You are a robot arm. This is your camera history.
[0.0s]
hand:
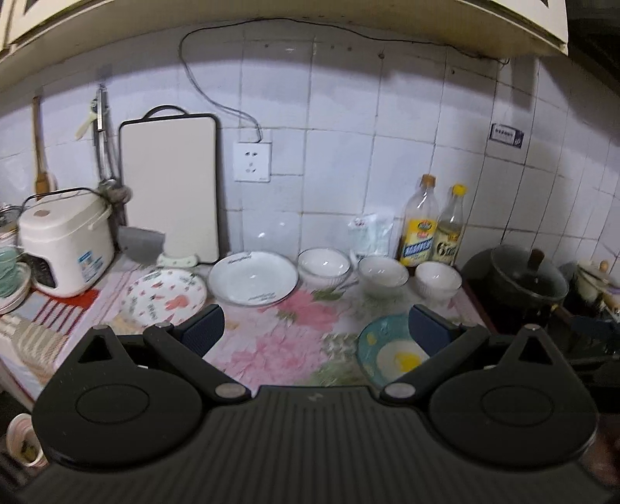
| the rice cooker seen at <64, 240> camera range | 45.2 cm. |
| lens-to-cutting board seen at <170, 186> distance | 62.6 cm. |
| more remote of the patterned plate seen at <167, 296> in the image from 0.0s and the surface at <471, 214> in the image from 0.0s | The surface at <471, 214> in the image from 0.0s. |
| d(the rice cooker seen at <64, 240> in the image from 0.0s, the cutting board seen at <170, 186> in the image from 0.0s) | 29.2 cm. |
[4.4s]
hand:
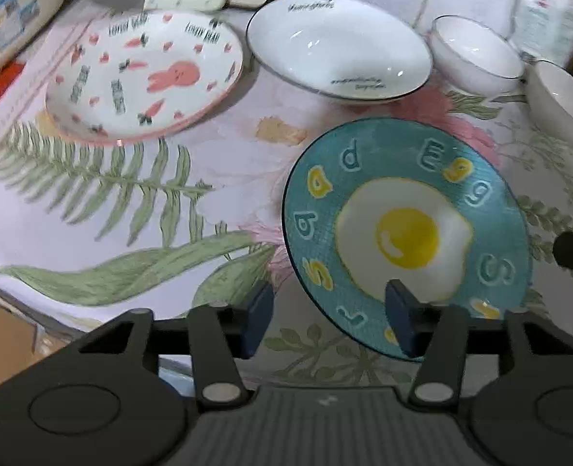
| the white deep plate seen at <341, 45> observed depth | 37.9 cm. |
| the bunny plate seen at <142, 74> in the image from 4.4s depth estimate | 33.2 cm. |
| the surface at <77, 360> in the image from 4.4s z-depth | 6.8 cm. |
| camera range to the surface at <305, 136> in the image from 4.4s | 31.5 cm. |
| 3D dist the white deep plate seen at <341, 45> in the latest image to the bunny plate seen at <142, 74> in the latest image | 22.7 cm. |
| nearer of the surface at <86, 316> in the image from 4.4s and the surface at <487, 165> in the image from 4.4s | The surface at <86, 316> in the image from 4.4s. |
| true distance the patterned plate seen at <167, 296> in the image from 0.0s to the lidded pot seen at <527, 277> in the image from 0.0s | 84.6 cm. |
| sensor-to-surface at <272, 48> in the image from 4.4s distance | 36.0 cm. |
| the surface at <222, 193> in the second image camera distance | 28.3 cm. |
